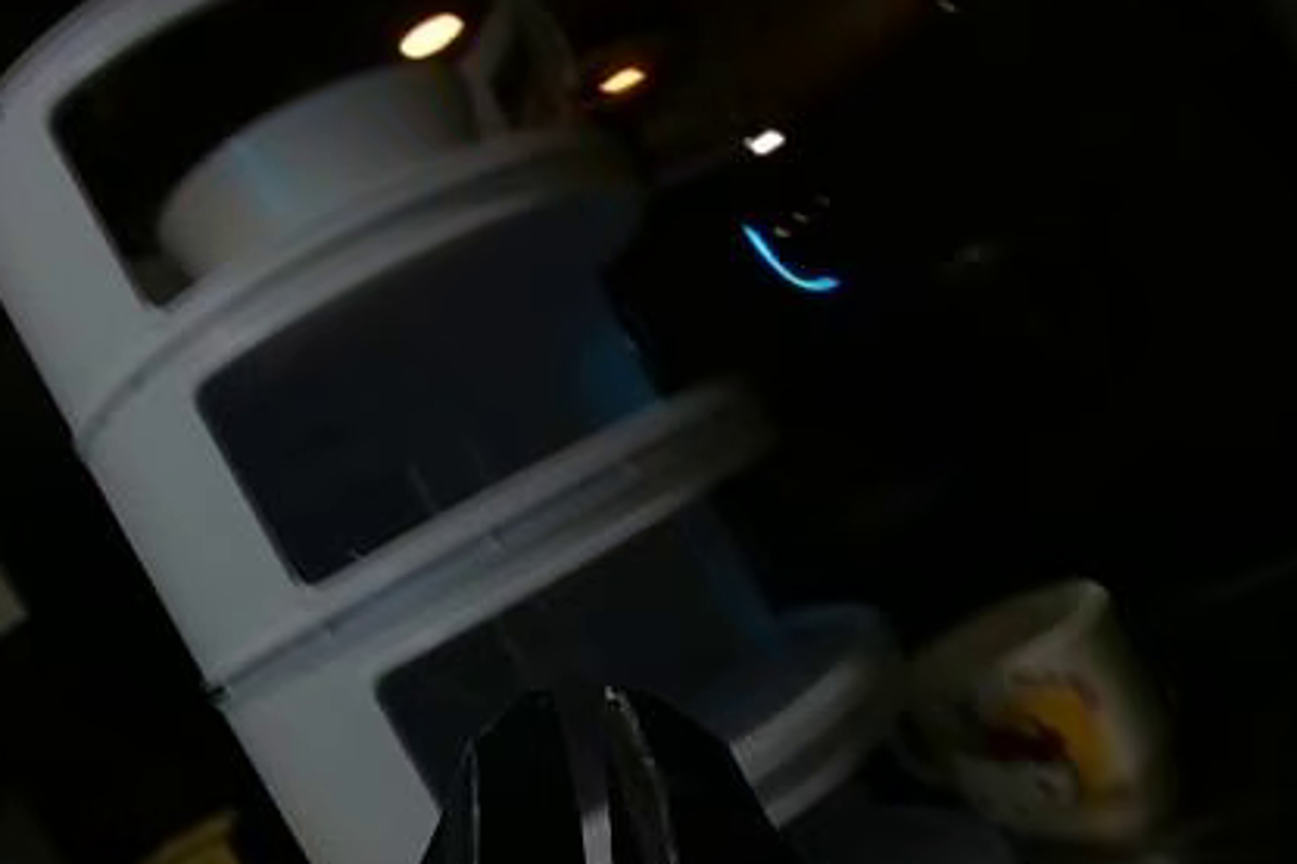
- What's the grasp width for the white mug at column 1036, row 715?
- 79 millimetres
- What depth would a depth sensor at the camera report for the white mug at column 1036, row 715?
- 453 millimetres
